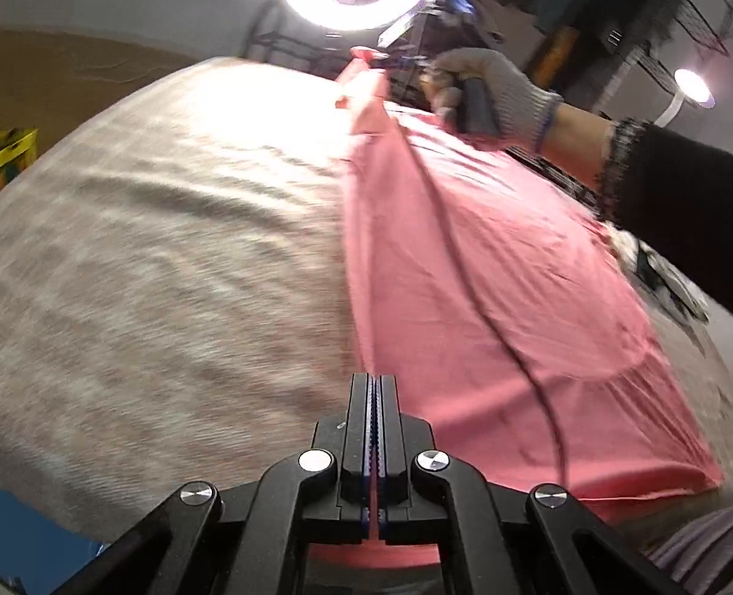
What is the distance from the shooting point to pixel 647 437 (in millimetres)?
239

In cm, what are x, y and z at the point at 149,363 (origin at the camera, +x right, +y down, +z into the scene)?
(-9.8, 3.0, 15.1)

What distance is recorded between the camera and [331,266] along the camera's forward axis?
0.237 metres

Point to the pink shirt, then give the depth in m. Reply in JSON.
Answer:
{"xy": [468, 295], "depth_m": 0.271}

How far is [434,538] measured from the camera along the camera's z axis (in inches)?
2.66

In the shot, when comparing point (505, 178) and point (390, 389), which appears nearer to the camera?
point (390, 389)

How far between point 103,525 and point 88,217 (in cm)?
18.0

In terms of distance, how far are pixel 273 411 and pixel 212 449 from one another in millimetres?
32

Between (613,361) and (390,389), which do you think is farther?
(613,361)

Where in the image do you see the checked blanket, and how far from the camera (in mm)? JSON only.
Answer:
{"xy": [135, 270], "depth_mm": 180}

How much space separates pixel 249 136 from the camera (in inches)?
12.64

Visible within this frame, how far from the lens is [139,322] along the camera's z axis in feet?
0.529

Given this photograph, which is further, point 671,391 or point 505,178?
point 505,178

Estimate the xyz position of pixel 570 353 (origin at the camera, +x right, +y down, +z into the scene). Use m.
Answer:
(0.163, 0.045, 0.272)

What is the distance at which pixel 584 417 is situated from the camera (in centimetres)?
22.7

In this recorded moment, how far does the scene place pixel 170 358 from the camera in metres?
0.157

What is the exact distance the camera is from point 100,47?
1026mm

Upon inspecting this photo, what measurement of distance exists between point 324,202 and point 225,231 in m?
0.089

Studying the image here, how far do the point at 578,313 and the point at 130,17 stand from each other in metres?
1.886
